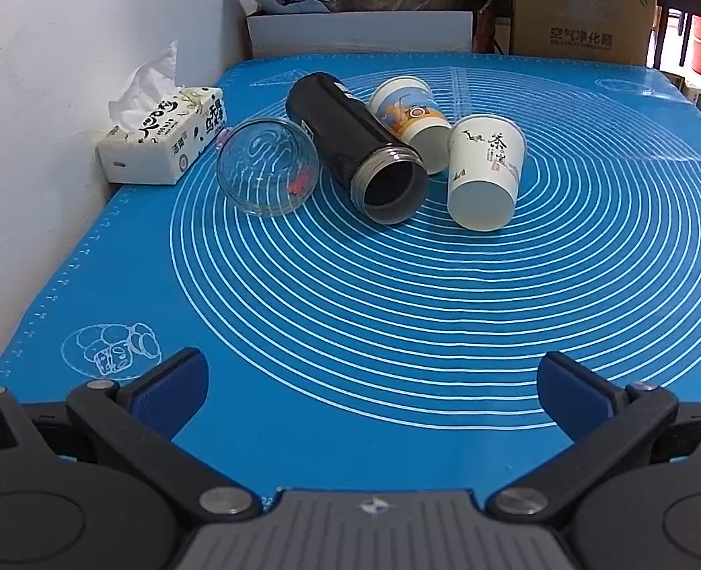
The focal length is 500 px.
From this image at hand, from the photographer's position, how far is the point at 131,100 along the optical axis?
16.96 inches

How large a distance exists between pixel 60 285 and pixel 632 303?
427 mm

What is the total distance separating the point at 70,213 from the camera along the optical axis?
41.2 cm

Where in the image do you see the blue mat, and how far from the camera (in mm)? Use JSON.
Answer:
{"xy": [376, 334], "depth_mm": 307}

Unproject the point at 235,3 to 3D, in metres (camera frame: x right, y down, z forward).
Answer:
(-0.189, -0.437, 0.689)

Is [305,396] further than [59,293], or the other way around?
[59,293]

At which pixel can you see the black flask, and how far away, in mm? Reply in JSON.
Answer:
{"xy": [352, 146], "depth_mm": 368}

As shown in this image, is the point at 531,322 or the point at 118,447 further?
the point at 531,322

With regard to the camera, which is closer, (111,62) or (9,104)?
(9,104)

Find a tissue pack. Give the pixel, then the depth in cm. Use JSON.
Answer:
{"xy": [165, 137], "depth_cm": 42.4}

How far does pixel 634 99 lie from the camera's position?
0.540 metres

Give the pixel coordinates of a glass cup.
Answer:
[268,167]

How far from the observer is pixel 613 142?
0.457 metres

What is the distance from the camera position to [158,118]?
44.1 cm

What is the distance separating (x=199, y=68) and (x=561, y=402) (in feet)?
2.143

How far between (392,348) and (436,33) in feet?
1.787

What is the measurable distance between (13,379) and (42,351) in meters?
0.031

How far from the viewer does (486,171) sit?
339mm

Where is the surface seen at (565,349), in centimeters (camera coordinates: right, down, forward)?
(12.8, 4.1, 28.1)

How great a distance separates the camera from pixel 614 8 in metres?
0.609

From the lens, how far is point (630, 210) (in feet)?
1.220
